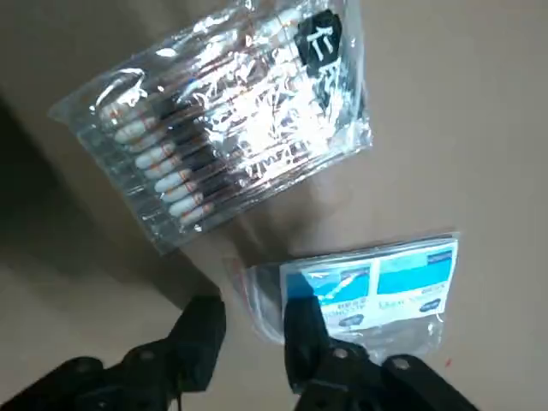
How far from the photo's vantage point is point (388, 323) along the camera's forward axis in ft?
0.66

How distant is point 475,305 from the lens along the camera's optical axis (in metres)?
0.21

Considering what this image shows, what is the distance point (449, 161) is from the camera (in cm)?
16.3

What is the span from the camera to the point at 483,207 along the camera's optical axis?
0.587 feet

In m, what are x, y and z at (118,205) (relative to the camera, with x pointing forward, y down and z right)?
(0.140, -0.002, -0.067)

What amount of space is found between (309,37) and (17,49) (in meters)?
0.10

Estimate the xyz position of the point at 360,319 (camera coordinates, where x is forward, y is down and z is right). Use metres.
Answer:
(0.193, 0.065, 0.049)

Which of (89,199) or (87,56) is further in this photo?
(89,199)

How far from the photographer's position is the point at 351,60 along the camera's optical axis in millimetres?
131

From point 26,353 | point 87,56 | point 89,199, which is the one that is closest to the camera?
point 87,56

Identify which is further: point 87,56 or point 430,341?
point 430,341

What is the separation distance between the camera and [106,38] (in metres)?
0.12

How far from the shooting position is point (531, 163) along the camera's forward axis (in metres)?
0.17

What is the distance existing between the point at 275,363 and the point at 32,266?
0.14 metres

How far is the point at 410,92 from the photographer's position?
145 mm

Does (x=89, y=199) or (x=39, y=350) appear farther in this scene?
(x=39, y=350)

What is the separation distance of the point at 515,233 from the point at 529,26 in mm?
109

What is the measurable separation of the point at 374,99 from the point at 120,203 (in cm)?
11.8

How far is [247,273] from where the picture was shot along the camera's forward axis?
167 millimetres

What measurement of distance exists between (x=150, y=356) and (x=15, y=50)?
0.11m

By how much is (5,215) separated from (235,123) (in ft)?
0.33

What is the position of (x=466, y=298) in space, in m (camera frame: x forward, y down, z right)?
(0.206, 0.056, 0.119)

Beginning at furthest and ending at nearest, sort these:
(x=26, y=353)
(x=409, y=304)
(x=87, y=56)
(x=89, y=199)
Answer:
1. (x=409, y=304)
2. (x=26, y=353)
3. (x=89, y=199)
4. (x=87, y=56)
